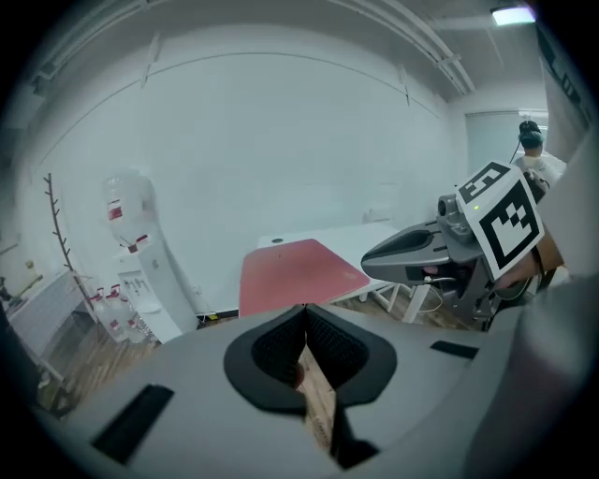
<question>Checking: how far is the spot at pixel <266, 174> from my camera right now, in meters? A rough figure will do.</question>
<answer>It's about 0.90 m away.</answer>
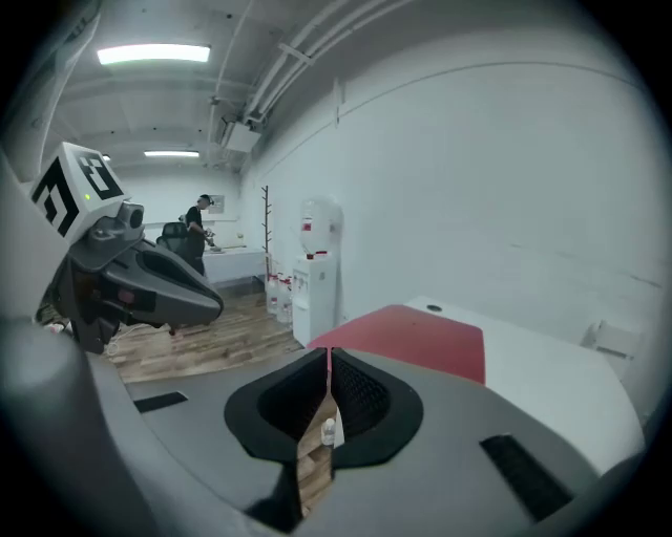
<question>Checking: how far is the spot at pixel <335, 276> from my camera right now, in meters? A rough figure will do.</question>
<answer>It's about 1.35 m away.</answer>
